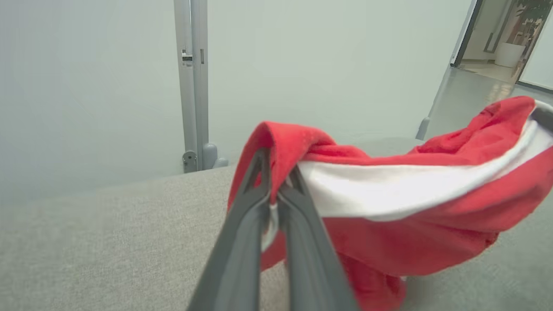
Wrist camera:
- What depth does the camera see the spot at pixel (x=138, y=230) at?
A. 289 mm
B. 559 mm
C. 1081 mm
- A. 289 mm
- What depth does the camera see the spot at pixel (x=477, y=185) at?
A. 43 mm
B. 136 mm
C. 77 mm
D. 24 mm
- B. 136 mm
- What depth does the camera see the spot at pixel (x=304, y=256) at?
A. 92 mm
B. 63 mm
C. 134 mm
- B. 63 mm
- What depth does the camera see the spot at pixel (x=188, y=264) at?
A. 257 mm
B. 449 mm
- A. 257 mm
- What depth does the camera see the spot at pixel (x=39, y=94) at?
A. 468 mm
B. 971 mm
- A. 468 mm
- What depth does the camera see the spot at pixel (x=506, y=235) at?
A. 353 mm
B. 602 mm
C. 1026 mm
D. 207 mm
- A. 353 mm
